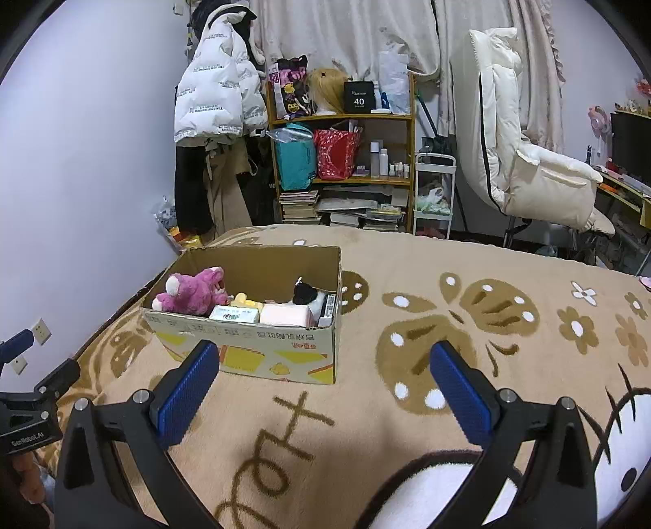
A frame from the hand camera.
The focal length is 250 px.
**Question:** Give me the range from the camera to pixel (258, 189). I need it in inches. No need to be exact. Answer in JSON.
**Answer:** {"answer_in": 51}

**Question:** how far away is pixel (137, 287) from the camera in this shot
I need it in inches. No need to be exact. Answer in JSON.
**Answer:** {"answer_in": 42}

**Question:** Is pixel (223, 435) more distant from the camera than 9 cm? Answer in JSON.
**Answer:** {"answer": true}

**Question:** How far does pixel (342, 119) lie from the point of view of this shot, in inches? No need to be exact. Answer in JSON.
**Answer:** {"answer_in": 41}

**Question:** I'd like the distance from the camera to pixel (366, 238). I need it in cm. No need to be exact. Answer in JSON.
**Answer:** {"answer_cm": 60}

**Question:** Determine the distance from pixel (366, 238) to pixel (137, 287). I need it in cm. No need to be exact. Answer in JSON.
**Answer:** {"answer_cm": 120}

